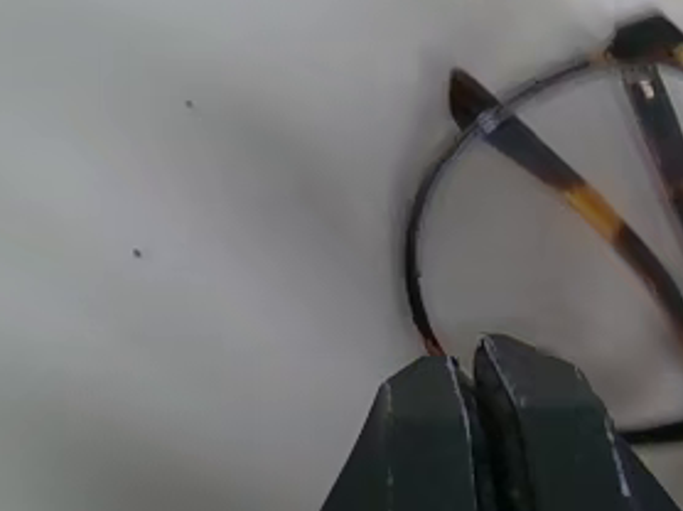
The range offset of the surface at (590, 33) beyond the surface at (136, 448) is 4 centimeters.
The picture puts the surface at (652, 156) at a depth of 15 centimeters.
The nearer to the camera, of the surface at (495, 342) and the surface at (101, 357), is the surface at (495, 342).
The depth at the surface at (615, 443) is 7 centimeters.
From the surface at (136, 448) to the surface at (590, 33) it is 10 centimeters.
